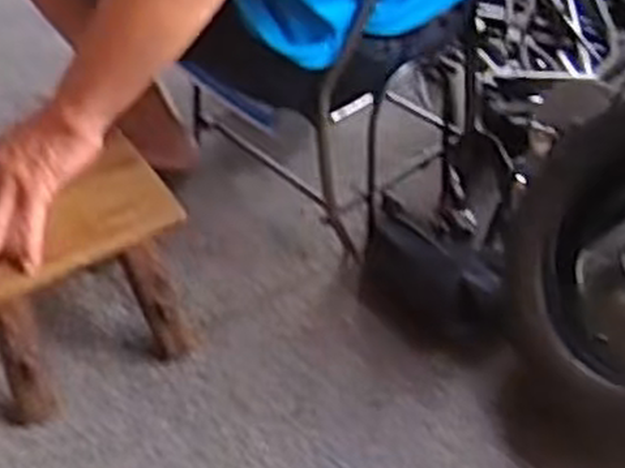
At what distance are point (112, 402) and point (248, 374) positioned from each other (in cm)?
14.6

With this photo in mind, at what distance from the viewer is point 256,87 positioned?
3.502ft

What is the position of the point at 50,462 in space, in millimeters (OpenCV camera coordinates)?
(-261, 227, 956)

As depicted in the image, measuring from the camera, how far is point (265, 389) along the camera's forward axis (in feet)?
3.378

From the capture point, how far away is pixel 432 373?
1.045 metres

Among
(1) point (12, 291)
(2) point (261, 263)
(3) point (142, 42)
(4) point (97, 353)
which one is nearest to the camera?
(3) point (142, 42)

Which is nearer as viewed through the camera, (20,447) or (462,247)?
(20,447)

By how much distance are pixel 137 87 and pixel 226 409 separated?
1.185ft

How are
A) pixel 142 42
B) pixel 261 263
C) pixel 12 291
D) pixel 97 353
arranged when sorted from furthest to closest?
pixel 261 263, pixel 97 353, pixel 12 291, pixel 142 42

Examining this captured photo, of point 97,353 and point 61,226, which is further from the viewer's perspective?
point 97,353

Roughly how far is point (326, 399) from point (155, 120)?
1.495 ft

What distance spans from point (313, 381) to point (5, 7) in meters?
0.950

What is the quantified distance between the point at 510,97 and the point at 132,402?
69.1 centimetres

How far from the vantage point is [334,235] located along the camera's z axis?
116.6 cm

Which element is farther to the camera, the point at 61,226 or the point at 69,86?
the point at 61,226

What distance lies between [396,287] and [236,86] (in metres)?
0.296

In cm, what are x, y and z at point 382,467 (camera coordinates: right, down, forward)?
(7.2, 23.7, 95.9)

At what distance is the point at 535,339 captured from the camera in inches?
39.32

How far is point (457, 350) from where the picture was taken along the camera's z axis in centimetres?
105.3

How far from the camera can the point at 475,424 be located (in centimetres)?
100.6

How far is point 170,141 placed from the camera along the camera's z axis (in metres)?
1.277

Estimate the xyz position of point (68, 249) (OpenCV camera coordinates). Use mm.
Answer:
(-233, 15, 913)

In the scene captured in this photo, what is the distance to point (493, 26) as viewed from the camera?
1.491 meters
